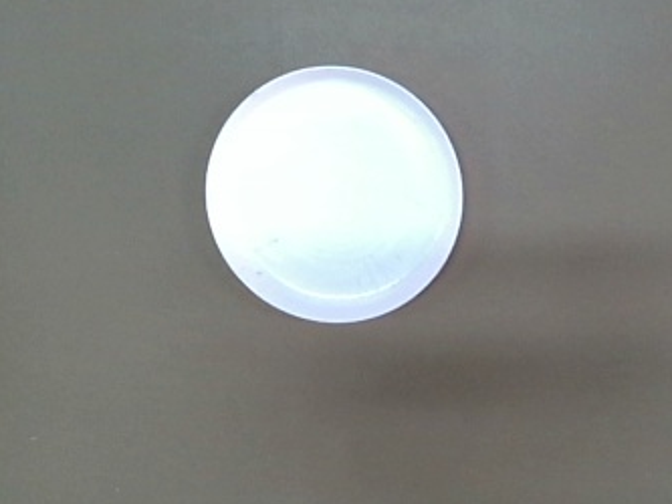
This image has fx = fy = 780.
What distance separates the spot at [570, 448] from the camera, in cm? around 58.2 cm
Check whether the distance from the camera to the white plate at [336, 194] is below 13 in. no
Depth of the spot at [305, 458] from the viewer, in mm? around 618 mm
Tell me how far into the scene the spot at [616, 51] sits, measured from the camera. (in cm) around 53.0 cm
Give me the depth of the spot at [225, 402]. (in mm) around 620 mm
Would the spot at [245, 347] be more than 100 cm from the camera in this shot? no
